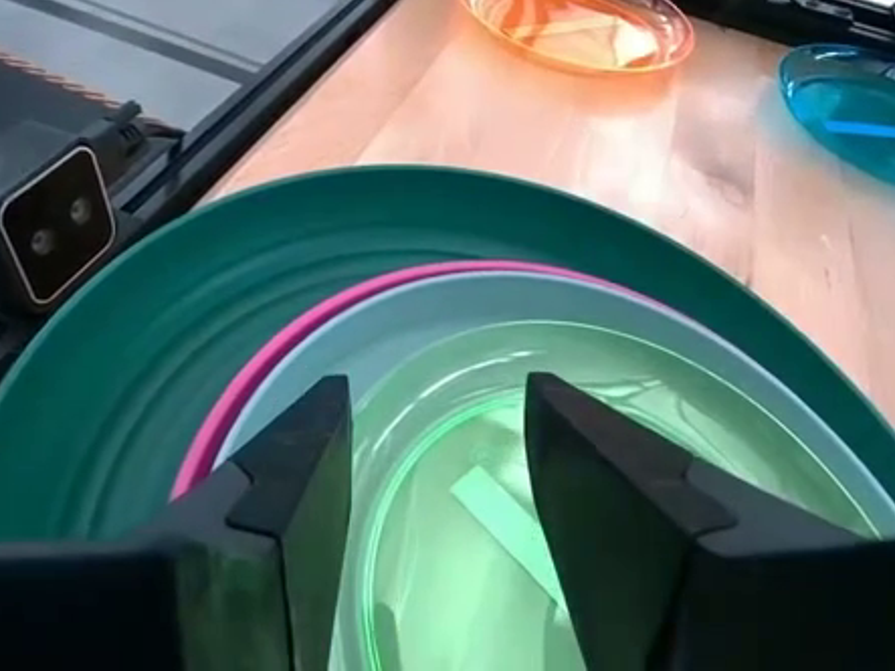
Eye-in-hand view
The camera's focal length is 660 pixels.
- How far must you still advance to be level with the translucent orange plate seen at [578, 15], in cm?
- 38.4 cm along the approach axis.
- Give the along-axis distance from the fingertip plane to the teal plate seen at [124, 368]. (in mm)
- Approx. 68 mm.
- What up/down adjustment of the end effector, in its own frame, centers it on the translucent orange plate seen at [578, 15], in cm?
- Go 8.7 cm up.
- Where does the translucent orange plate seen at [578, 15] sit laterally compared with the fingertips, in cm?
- Looks like 12.6 cm to the right.
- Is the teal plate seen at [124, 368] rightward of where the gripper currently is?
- no
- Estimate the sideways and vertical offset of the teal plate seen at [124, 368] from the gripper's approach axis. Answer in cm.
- Move the gripper 8.0 cm to the left and 2.3 cm down.
